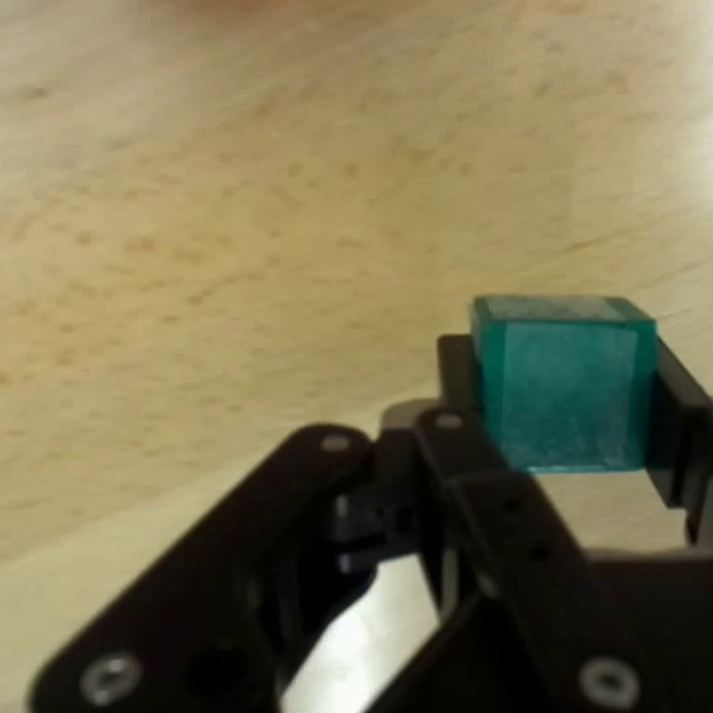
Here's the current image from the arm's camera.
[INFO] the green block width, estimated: 3.4 cm
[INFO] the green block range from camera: 14.1 cm
